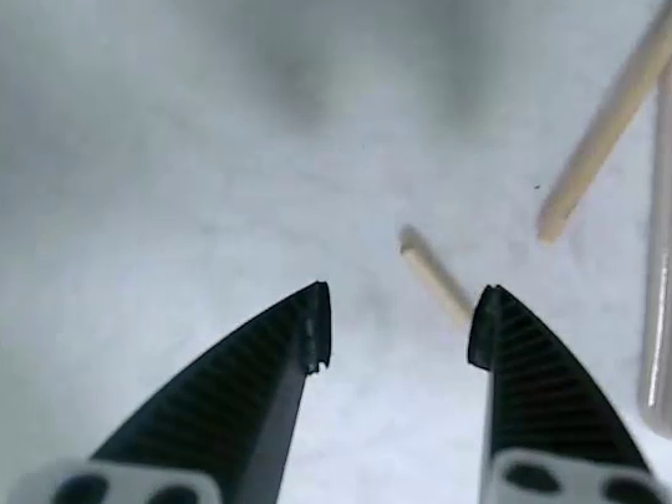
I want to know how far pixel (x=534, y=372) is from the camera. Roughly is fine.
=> 4 inches
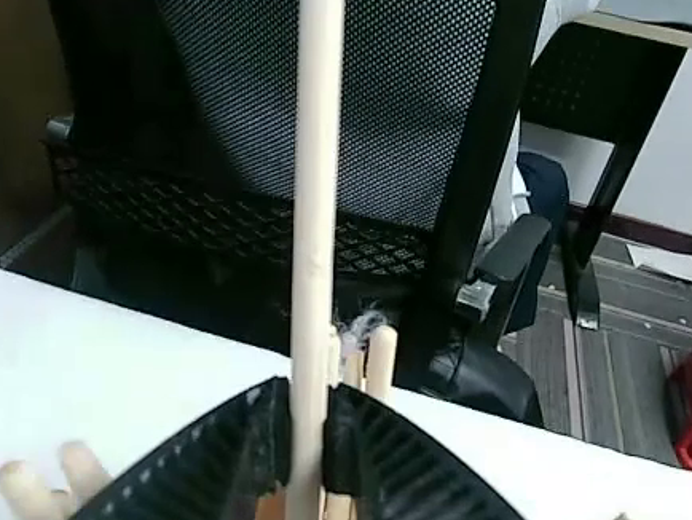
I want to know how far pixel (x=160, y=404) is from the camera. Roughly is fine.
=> 14 inches
